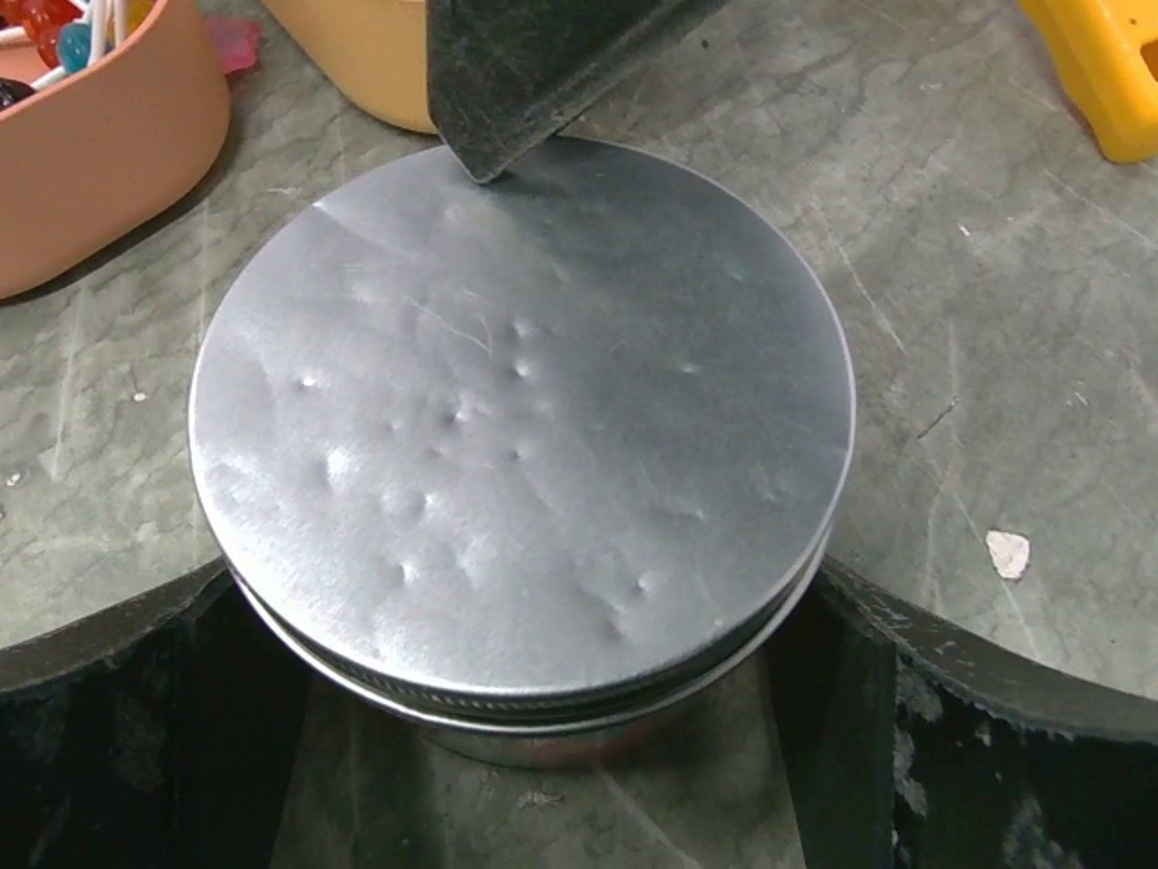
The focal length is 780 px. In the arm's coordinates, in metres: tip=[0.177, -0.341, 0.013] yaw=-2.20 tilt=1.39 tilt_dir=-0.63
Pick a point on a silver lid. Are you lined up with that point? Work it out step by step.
Silver lid: at (525, 379)
Going straight down, the gripper lands at: (546, 531)
Offset right in the picture: about -0.003 m
Offset up in the picture: about -0.005 m, ignoring height (the point only appears above the landing spot because of the viewpoint)
Picture right, in the arm's axes = (cos(yaw), sin(yaw)) = (cos(-2.20), sin(-2.20)) = (-0.589, -0.808)
Picture up, in the arm's axes = (-sin(yaw), cos(yaw)) = (0.808, -0.589)
Move = offset right * picture right + offset up * picture up = -0.003 * (-0.589, -0.808) + (-0.005) * (0.808, -0.589) = (-0.002, 0.005) m
Target = tip + move = (0.177, -0.341) + (-0.002, 0.005) = (0.175, -0.336) m
Distance to move = sqrt((-0.002)^2 + 0.005^2) = 0.005 m
Lined up (within 0.02 m)? 0.005 < 0.02, so yes
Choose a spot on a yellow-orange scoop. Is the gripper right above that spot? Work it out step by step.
Yellow-orange scoop: at (1137, 73)
Going straight down, the gripper lands at: (546, 531)
Offset right in the picture: about 0.140 m
Offset up in the picture: about 0.114 m
Picture right, in the arm's axes = (cos(yaw), sin(yaw)) = (cos(-2.20), sin(-2.20)) = (-0.589, -0.808)
Picture up, in the arm's axes = (-sin(yaw), cos(yaw)) = (0.808, -0.589)
Move = offset right * picture right + offset up * picture up = 0.140 * (-0.589, -0.808) + 0.114 * (0.808, -0.589) = (0.010, -0.180) m
Target = tip + move = (0.177, -0.341) + (0.010, -0.180) = (0.187, -0.521) m
Distance to move = sqrt(0.010^2 + (-0.180)^2) = 0.180 m
Lined up (within 0.02 m)? 0.180 >= 0.02, so no
